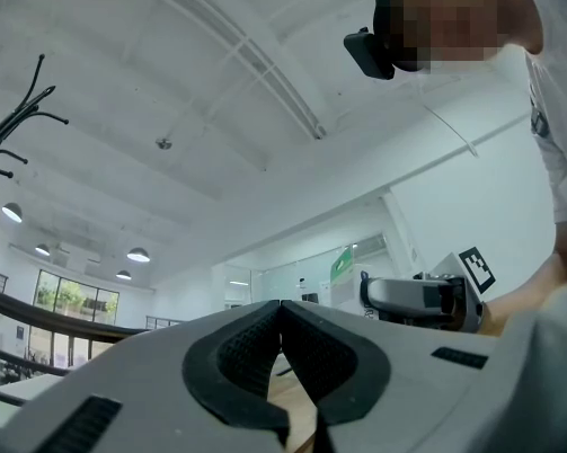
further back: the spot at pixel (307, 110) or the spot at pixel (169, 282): The spot at pixel (169, 282)
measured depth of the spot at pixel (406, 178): 6.9 ft
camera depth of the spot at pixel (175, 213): 16.5 ft
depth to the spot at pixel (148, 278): 24.5 ft
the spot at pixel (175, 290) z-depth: 18.9 ft
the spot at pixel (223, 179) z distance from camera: 14.0 ft
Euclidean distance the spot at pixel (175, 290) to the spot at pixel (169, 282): 2.4 ft
